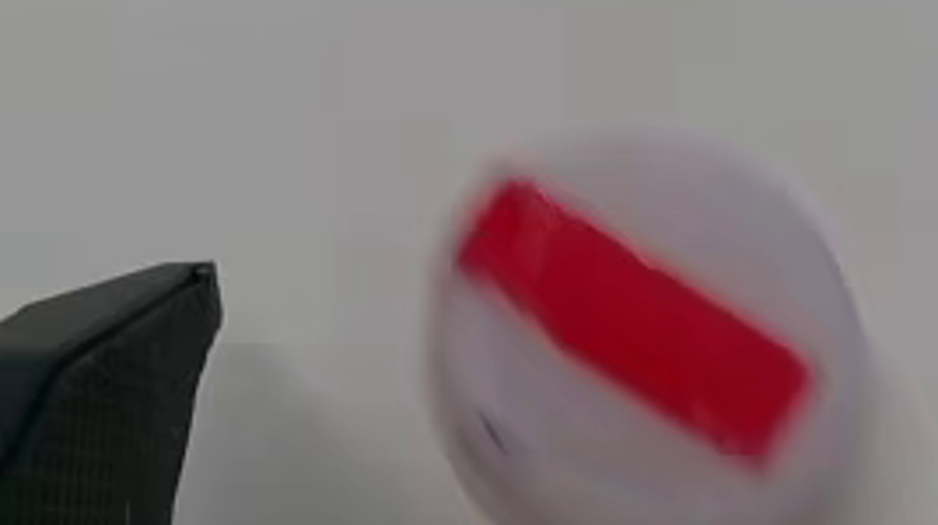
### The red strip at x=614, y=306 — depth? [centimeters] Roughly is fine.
about 11 centimeters

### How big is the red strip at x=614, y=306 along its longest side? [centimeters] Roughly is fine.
about 3 centimeters

